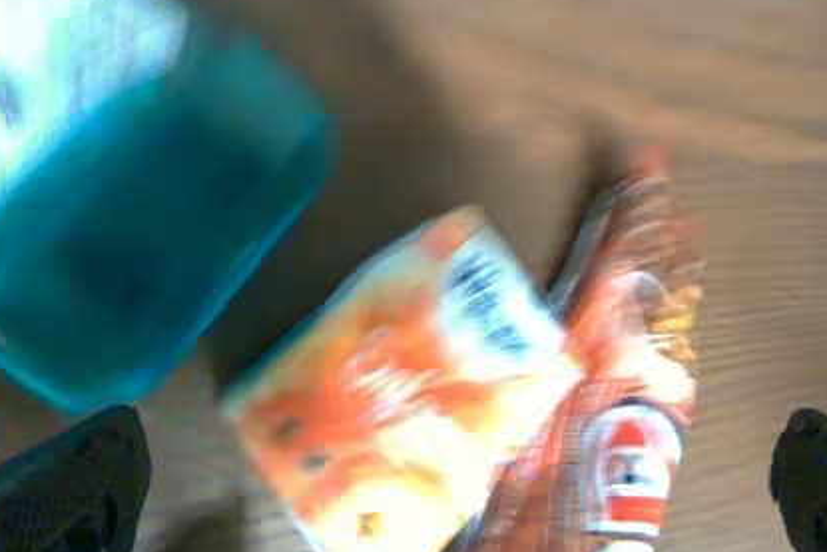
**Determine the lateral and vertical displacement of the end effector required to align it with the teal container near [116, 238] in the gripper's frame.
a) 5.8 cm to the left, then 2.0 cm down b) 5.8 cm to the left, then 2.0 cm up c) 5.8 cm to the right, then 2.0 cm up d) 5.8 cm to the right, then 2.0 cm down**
b

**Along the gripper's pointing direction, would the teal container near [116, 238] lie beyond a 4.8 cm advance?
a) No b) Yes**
a

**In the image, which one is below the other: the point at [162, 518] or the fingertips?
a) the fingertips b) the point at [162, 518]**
b

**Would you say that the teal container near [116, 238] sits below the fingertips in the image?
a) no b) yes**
a

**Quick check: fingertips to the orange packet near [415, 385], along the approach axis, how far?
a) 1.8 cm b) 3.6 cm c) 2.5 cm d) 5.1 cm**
b

